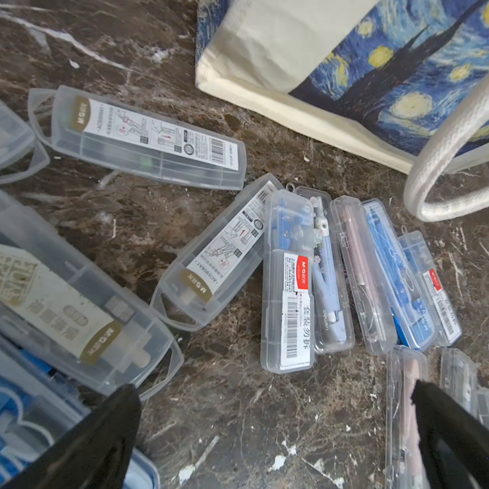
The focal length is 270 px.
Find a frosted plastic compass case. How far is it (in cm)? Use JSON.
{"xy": [334, 333], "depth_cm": 22.3}
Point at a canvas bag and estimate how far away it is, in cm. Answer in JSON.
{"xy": [358, 72], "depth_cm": 20.2}
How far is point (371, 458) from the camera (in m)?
0.226
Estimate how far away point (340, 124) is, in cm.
26.6
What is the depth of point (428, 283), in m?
0.314
